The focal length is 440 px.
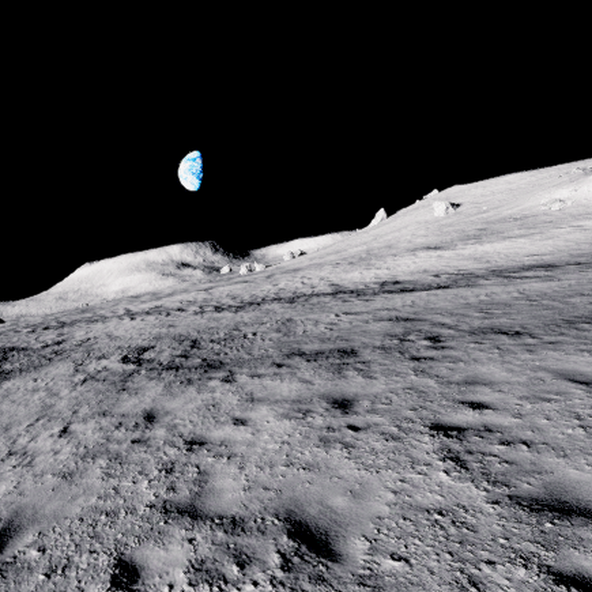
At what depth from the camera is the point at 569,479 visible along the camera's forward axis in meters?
5.03

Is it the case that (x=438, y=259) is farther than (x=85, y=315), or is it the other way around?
(x=85, y=315)

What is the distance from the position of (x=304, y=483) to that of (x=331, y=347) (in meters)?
7.98

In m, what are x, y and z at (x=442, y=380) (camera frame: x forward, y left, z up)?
(8.95, -2.84, -1.71)

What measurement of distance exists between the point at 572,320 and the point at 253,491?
33.9 feet

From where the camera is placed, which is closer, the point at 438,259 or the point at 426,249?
the point at 438,259

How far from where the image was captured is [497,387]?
322 inches

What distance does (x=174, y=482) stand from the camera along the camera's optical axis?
6046 millimetres

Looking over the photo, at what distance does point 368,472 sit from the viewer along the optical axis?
18.6 feet

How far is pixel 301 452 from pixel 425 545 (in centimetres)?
261

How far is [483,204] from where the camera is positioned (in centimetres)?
6382

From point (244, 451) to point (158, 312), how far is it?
120ft

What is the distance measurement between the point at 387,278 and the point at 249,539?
29693mm

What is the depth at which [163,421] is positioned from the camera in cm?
884

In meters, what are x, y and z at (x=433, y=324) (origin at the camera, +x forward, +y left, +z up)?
(14.52, -4.27, -0.98)

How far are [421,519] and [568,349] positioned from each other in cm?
689

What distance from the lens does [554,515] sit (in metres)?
4.44

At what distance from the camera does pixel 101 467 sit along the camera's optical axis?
690cm

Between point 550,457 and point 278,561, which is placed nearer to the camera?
point 278,561

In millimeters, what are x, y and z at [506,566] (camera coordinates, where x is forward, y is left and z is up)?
(3813, -1766, -2320)

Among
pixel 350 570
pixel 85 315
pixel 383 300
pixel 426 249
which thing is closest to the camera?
pixel 350 570

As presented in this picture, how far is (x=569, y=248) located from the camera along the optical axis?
97.8 ft

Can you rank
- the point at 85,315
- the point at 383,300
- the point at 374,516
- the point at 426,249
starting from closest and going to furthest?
the point at 374,516 → the point at 383,300 → the point at 426,249 → the point at 85,315
